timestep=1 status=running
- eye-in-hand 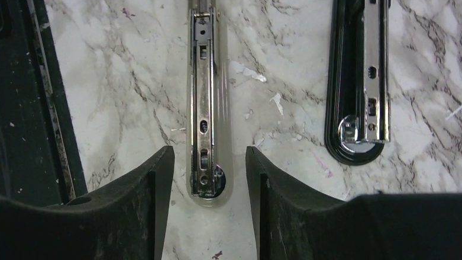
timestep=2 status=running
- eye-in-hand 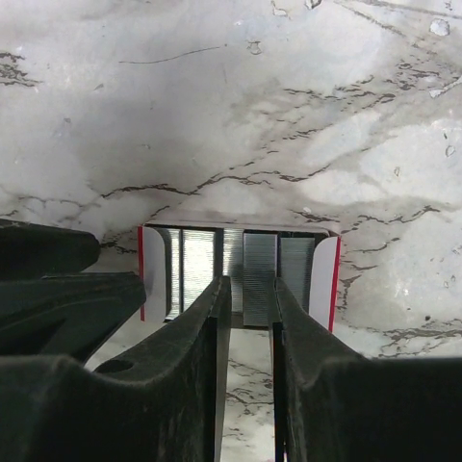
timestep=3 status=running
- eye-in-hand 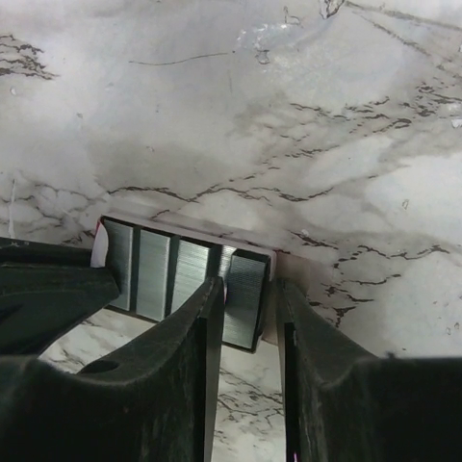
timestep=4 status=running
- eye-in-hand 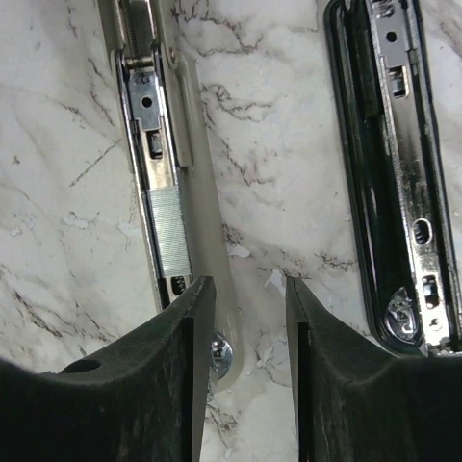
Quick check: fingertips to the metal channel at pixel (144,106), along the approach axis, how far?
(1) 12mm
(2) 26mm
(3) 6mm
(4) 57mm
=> 4
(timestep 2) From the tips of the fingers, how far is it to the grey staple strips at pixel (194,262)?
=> 23mm
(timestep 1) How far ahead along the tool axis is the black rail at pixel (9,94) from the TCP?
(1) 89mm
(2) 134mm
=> 1
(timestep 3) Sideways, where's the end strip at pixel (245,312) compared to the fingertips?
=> left by 2mm
